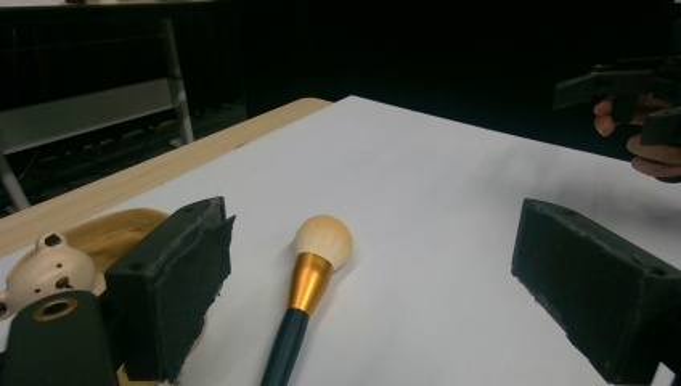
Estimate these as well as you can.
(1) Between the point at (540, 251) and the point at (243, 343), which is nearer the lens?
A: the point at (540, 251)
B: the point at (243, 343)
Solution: A
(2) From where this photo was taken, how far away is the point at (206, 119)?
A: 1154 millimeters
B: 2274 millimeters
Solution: B
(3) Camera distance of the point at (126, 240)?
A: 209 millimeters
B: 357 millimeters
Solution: A
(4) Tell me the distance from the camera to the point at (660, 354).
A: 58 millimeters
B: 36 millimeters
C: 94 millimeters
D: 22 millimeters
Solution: A
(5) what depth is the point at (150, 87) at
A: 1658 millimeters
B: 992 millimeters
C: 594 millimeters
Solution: A
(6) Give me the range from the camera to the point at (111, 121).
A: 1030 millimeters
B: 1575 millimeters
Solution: B
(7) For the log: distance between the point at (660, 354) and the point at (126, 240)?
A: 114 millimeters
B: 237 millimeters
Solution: B
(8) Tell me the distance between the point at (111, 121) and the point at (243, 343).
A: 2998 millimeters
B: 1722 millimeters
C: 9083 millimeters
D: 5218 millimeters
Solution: B
